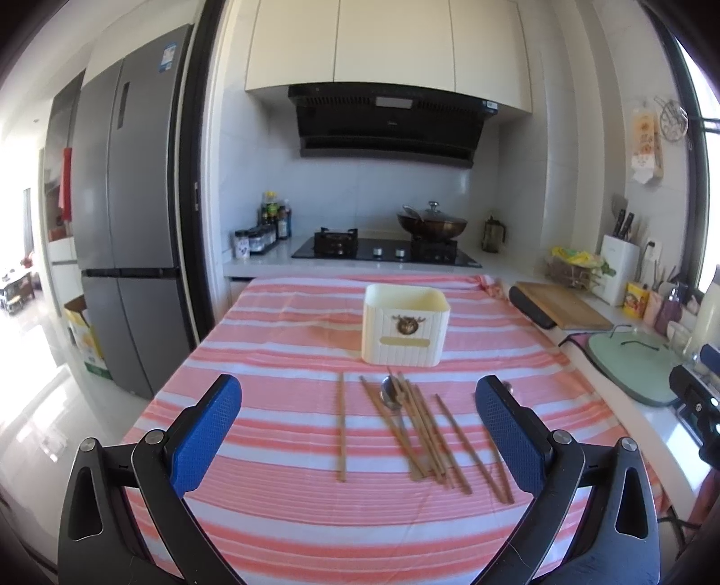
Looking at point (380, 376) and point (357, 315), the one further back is point (357, 315).
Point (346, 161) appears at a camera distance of 1316 mm.
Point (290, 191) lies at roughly 1375 mm from the camera.
